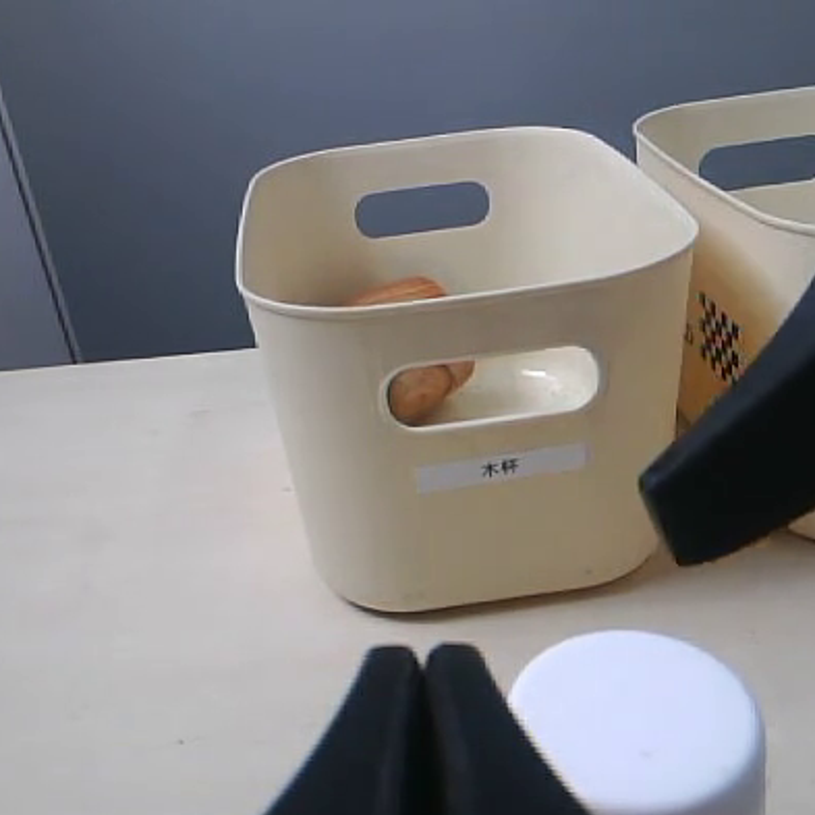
With respect to the gripper tips, the lateral displacement of the bottle cap @ (x=643, y=749) is four centimetres to the right.
The up/down move of the end effector in its own frame that lines it up with the bottle cap @ (x=643, y=749) is four centimetres down.
